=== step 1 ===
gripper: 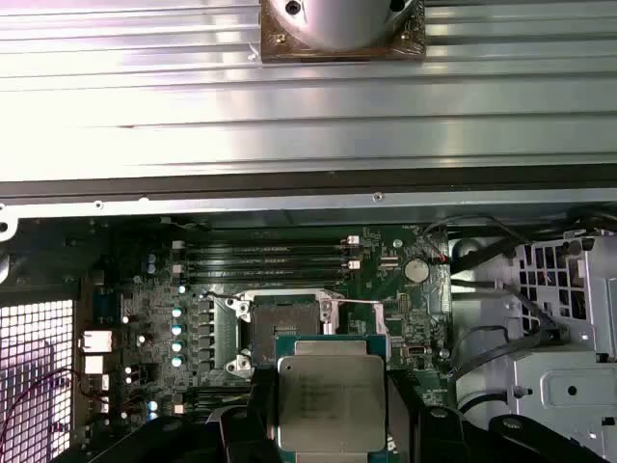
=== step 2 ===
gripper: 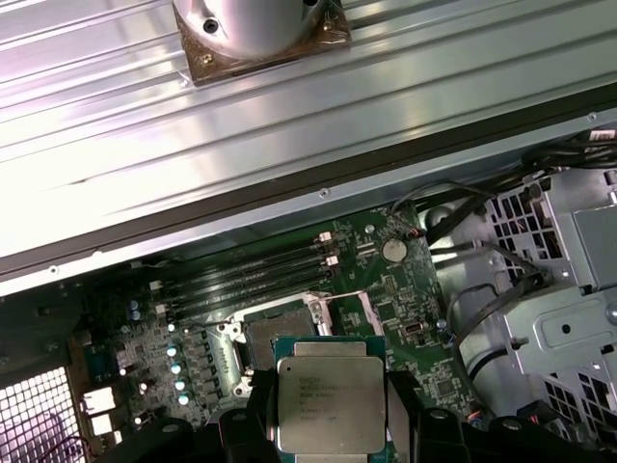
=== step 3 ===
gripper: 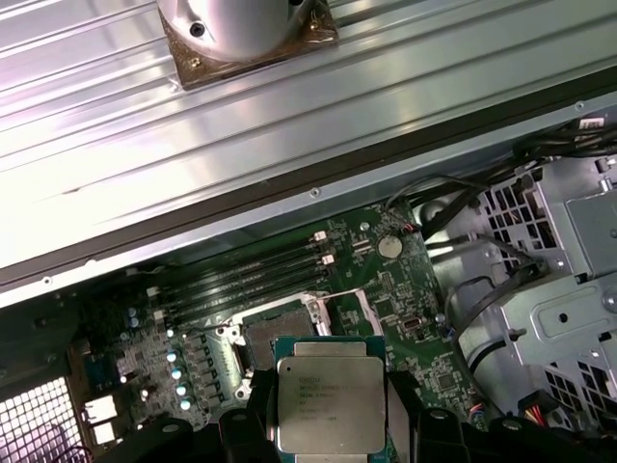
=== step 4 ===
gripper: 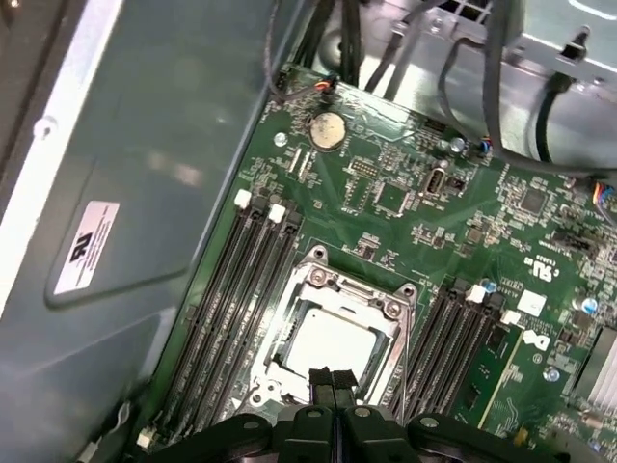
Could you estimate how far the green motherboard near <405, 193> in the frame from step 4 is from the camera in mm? 218 mm, roughly.
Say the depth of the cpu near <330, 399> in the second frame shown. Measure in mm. The depth is 150 mm.
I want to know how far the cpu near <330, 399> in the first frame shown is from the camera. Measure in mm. Its depth is about 154 mm.
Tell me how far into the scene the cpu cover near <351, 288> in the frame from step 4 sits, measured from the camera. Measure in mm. Roughly 214 mm.
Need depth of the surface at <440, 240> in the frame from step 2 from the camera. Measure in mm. The surface at <440, 240> in the frame from step 2 sits about 347 mm away.
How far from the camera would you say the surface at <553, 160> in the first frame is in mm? 351 mm from the camera.
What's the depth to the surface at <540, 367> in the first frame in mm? 241 mm, roughly.
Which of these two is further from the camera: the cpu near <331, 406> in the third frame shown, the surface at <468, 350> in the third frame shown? Probably the surface at <468, 350> in the third frame shown.
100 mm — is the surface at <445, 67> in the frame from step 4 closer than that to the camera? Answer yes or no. no
